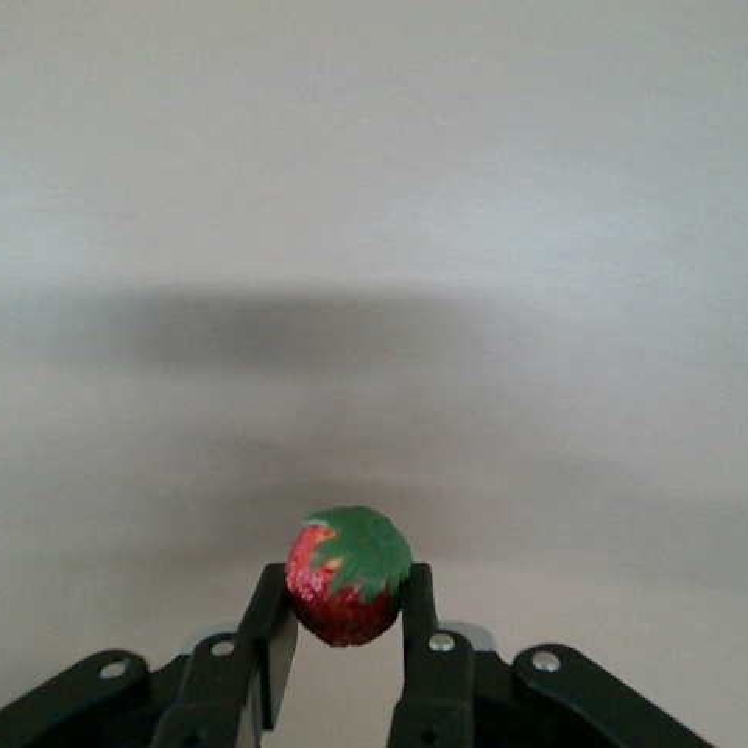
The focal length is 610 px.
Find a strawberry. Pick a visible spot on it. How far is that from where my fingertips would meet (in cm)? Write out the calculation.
Where the fingertips would meet: at (347, 596), depth ≈ 16.4 cm
Strawberry: at (349, 557), depth ≈ 13.5 cm
Forward = object depth - fingertip depth = 13.5 - 16.4 = -2.9 cm
Right of the fingertips ≈ 0.2 cm
Down from the fingertips ≈ -1.9 cm
Distance = √(forward² + right² + down²) = √((-2.9)² + 0.2² + (-1.9)²) = 3.5 cm
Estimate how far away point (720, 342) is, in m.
0.224
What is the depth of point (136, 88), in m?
0.224
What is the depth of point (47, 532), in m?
0.255
